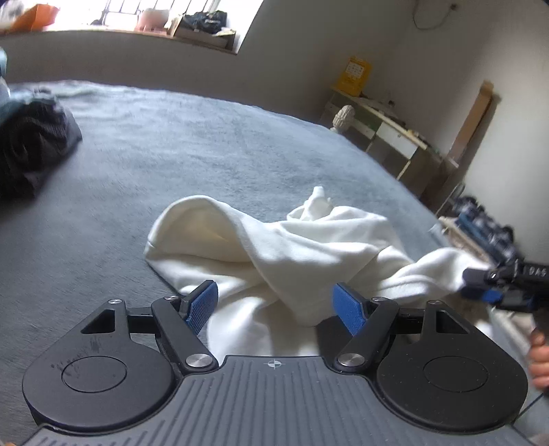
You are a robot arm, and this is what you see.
closest between the grey bed near (206, 154) and point (352, 153): the grey bed near (206, 154)
measured depth of point (211, 117): 0.569 metres
point (428, 191) depth from viewpoint: 1.520 metres
camera depth of point (232, 217): 0.215 metres
camera-nearest of point (118, 99) and point (133, 202): point (133, 202)
measured distance point (211, 117) to the grey bed near (206, 154): 0.207 metres
